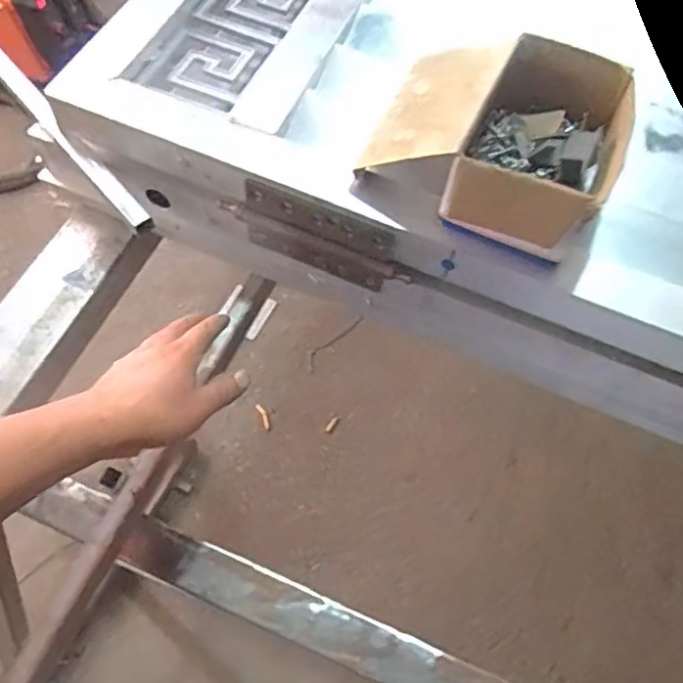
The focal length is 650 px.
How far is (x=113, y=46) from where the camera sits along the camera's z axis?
65.8 cm

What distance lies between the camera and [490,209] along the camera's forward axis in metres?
0.529

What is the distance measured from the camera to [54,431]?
419 millimetres

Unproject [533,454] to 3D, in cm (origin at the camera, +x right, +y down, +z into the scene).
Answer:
(42.9, 25.2, 145.2)

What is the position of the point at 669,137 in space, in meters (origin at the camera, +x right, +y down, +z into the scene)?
(0.345, -0.214, 0.683)

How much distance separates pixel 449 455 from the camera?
4.742ft

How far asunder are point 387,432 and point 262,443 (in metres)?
0.287

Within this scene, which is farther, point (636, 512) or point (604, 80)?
point (636, 512)

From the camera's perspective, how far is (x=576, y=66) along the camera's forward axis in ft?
1.968

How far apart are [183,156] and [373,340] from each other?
3.277 ft

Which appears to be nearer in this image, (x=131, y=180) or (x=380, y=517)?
(x=131, y=180)

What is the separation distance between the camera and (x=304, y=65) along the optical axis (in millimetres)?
673

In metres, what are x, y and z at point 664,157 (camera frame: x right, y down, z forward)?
(0.331, -0.189, 0.665)

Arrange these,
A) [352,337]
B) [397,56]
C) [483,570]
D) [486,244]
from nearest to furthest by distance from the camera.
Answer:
1. [486,244]
2. [397,56]
3. [483,570]
4. [352,337]

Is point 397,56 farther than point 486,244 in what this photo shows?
Yes

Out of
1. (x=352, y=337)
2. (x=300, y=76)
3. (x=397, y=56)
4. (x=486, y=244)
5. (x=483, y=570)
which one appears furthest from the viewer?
(x=352, y=337)

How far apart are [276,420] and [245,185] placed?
95.7cm

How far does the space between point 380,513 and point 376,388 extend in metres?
0.292

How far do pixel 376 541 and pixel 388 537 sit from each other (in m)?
0.029

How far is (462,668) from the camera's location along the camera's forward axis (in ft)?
2.030

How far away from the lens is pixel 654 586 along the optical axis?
1406mm

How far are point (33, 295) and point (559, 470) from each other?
114.6 centimetres

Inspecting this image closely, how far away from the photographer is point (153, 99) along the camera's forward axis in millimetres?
644
